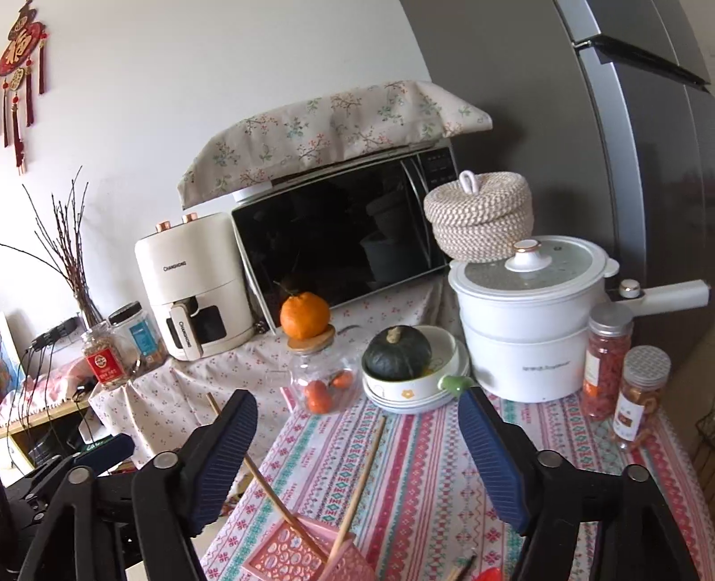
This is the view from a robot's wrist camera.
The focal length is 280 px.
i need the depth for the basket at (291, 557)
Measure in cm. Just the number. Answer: 23.9
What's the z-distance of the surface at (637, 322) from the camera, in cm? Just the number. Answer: 42.8
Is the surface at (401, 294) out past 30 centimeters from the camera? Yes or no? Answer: Yes.
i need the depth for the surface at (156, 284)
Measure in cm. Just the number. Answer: 60.8
